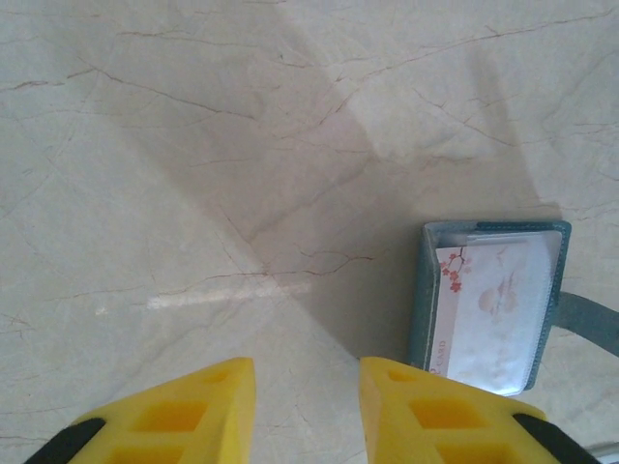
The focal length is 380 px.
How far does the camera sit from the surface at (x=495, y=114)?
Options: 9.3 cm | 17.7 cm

17.7 cm

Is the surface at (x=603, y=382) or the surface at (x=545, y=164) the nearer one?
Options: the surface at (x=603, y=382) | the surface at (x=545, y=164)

the surface at (x=545, y=164)

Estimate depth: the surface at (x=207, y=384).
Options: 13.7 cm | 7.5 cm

7.5 cm

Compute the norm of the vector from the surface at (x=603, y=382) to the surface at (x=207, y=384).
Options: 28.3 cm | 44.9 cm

28.3 cm

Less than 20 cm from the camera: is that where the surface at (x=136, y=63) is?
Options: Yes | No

Yes

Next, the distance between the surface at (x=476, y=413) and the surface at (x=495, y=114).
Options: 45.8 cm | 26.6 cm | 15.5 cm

15.5 cm

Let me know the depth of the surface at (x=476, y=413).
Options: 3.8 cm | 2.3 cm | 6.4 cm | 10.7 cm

6.4 cm

